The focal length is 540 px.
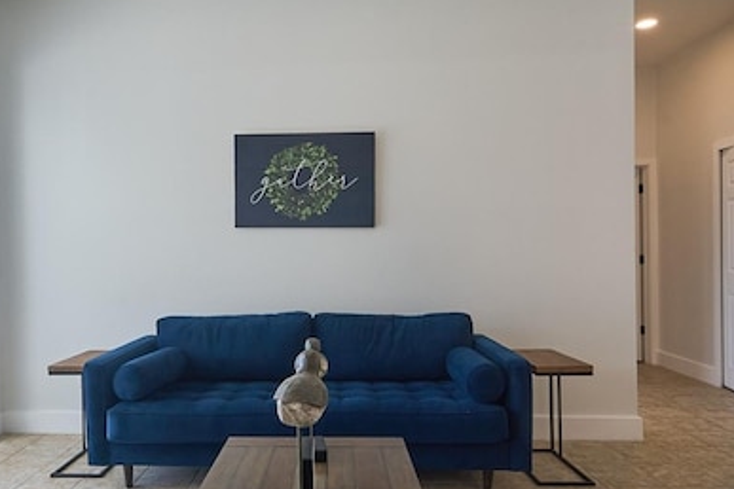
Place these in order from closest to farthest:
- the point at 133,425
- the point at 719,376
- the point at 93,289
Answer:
the point at 133,425 → the point at 93,289 → the point at 719,376

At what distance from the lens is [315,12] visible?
351 cm

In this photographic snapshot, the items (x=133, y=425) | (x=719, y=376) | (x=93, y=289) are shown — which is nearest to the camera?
(x=133, y=425)

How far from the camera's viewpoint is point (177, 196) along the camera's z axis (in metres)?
3.47

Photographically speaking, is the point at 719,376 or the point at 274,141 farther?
the point at 719,376

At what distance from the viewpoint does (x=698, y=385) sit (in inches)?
195

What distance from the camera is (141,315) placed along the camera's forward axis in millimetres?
3462

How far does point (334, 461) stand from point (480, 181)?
2.17 metres

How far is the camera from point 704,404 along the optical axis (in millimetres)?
4358

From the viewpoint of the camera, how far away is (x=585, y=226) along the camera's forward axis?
11.7 ft

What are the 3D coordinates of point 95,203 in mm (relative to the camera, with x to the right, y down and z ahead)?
(-1830, -275, 3449)

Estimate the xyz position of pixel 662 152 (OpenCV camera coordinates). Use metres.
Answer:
(2.91, -0.92, 5.71)

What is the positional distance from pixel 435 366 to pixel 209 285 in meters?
1.53

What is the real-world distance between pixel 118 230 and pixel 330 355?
166cm

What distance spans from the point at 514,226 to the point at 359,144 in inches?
44.3

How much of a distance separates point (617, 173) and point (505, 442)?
187 cm

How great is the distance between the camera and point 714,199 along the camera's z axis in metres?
4.98

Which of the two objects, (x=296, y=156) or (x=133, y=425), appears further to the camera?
(x=296, y=156)

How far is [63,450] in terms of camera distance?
10.2 ft

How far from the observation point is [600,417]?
140 inches

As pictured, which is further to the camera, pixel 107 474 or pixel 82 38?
pixel 82 38

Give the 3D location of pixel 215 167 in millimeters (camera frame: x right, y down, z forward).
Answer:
(-1017, -509, 3483)
